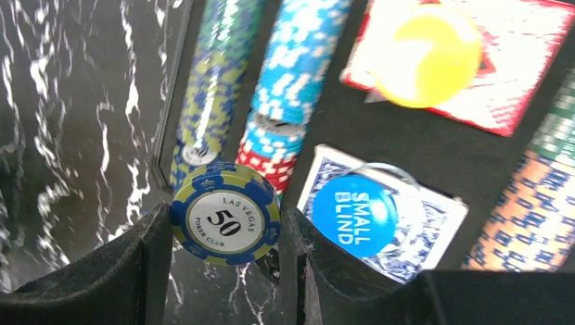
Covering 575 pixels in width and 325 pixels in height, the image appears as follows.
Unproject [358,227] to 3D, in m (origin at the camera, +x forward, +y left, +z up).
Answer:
(0.238, -0.040, -0.038)

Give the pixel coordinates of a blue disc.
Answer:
[355, 210]

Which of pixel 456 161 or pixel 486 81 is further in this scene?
pixel 456 161

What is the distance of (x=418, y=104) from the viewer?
0.210 metres

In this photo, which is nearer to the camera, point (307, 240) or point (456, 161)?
point (307, 240)

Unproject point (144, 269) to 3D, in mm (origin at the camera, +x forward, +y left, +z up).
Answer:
(82, 30, -23)

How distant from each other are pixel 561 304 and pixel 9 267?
61.9 cm

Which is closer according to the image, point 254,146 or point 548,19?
point 548,19

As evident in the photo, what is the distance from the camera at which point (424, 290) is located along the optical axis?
0.034m

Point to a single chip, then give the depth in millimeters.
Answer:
[225, 211], 138 millimeters

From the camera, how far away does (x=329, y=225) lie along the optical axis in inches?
9.63

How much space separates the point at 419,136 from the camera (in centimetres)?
23.7

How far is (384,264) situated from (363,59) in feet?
0.409

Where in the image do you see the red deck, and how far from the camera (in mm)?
[531, 53], 204 mm

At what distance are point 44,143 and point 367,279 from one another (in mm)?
445

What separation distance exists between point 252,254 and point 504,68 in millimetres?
157

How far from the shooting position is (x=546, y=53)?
20.3 centimetres

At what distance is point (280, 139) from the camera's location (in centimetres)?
25.3

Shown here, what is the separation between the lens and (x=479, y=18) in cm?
20.8

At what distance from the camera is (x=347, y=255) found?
0.319 feet

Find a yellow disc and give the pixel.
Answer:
[426, 54]
